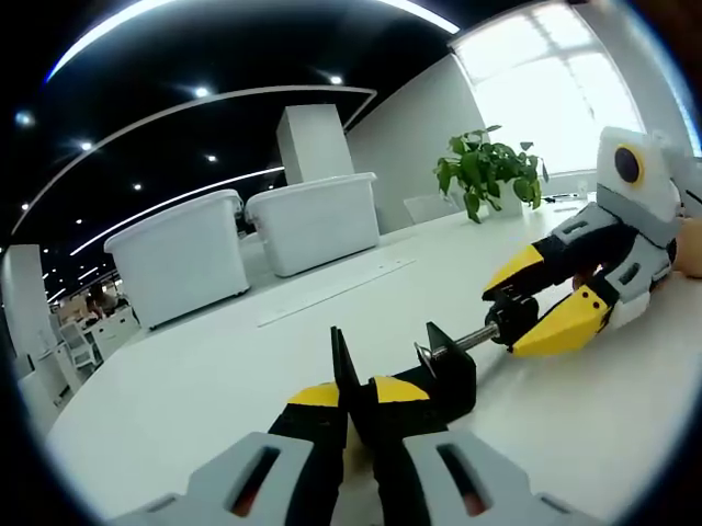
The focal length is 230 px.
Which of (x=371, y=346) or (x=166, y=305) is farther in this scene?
(x=166, y=305)

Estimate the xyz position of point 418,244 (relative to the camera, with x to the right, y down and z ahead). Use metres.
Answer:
(0.152, -0.052, 0.584)

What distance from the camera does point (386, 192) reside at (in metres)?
3.74

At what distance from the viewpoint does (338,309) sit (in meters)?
0.29

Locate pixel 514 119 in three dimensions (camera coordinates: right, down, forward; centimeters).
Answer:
(157.5, -146.7, 160.4)

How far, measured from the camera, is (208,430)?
0.11 metres

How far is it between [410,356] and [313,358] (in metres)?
0.09

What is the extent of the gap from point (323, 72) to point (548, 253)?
11.145ft

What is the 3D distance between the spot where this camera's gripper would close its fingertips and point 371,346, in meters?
0.07

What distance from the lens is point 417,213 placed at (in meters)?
1.33

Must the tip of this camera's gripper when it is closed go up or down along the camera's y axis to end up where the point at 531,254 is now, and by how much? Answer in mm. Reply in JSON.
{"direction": "up", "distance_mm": 57}

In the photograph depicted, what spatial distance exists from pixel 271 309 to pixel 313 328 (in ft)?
0.47

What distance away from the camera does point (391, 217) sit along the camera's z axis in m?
3.87

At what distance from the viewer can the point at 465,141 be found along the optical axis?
2.271 ft

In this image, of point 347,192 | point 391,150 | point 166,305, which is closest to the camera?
point 166,305

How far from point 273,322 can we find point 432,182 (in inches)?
118.22

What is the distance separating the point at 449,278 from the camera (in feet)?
0.96

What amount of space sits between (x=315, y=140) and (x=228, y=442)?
3231 mm

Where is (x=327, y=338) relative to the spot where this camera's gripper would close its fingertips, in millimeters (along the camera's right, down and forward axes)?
(-29, 23, 100)

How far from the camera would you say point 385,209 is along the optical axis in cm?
391.7

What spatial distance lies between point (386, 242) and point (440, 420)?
72.9cm

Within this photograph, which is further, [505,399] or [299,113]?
[299,113]

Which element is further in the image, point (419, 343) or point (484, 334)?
point (419, 343)

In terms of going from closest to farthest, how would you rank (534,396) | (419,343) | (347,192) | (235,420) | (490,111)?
(534,396), (235,420), (419,343), (347,192), (490,111)

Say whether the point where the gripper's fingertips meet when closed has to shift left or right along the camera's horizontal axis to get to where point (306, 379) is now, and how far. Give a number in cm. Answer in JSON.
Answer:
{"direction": "left", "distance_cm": 3.8}

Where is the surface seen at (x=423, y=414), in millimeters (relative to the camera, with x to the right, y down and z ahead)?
(22, 51, 65)

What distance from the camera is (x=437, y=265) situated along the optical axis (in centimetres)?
36.8
